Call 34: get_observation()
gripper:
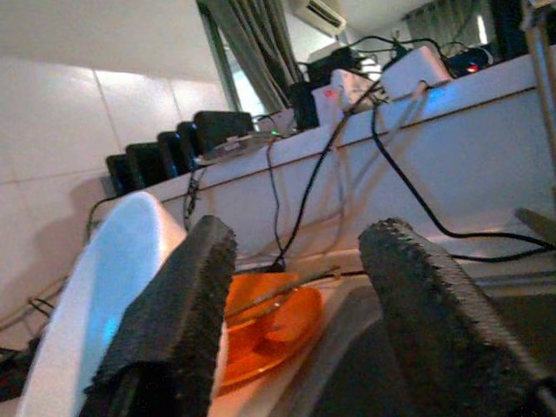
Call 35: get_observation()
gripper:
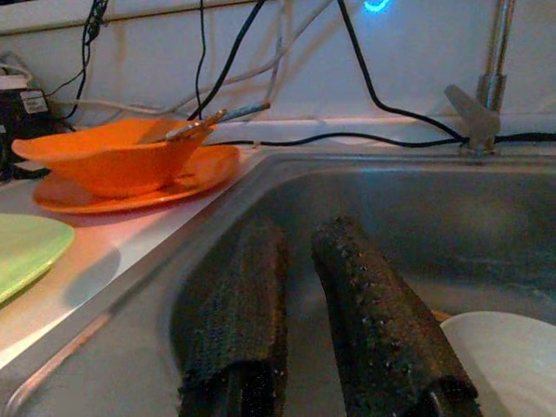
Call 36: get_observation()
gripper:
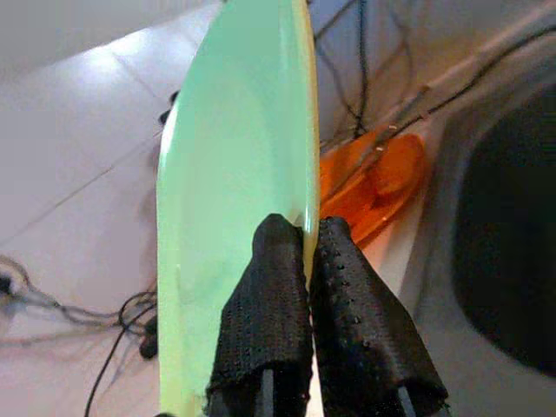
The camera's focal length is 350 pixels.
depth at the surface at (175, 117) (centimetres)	22.3
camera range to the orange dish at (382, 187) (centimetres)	41.6
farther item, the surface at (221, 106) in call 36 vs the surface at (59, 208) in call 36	surface at (59, 208) in call 36
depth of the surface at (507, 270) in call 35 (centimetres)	40.2
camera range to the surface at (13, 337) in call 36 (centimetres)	60.3
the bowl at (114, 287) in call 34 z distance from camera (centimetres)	24.9
